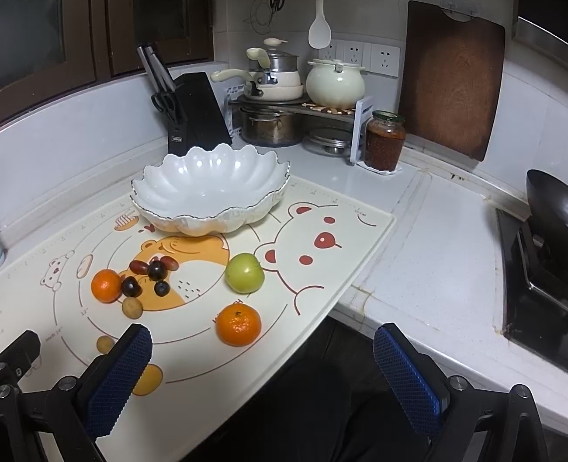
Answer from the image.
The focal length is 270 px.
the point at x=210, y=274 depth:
353 mm
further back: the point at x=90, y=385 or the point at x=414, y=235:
the point at x=414, y=235
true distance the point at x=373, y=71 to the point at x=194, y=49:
543 mm
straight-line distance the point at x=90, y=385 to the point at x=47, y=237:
551 mm
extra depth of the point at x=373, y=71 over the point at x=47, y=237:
248 mm
